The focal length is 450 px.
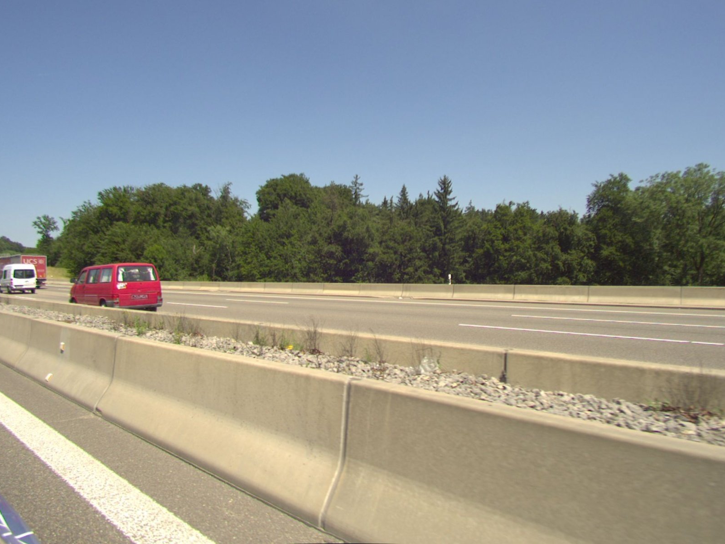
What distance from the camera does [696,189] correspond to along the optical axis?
64779 mm

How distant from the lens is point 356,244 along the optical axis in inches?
3106

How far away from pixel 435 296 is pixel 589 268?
56.3 meters

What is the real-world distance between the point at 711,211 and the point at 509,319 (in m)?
70.6

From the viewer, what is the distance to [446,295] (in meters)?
26.2

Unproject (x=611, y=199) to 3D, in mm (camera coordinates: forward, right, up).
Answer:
(74029, 39914, 11239)

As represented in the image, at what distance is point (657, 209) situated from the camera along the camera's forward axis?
216ft

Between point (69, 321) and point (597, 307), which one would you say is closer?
point (69, 321)

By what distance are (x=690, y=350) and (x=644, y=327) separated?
3.68 m

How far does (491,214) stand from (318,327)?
7271cm

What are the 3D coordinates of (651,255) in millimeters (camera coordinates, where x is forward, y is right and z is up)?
(70176, 43667, 2521)

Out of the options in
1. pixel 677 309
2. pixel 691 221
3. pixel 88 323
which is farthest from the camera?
pixel 691 221

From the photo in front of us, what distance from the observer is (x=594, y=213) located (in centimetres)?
7884

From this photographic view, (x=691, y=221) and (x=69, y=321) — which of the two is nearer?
(x=69, y=321)

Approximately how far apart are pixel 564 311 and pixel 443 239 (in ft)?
209

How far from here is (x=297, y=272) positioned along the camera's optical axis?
79.1 meters

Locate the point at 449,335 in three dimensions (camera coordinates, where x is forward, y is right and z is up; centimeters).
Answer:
(1112, 211, -150)

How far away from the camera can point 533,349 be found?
907 centimetres

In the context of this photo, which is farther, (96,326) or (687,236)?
(687,236)

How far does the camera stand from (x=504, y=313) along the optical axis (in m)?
16.7

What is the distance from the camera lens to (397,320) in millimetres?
14691

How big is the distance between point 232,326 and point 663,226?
252ft

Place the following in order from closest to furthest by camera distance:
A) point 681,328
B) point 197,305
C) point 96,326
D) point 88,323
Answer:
point 96,326 → point 88,323 → point 681,328 → point 197,305
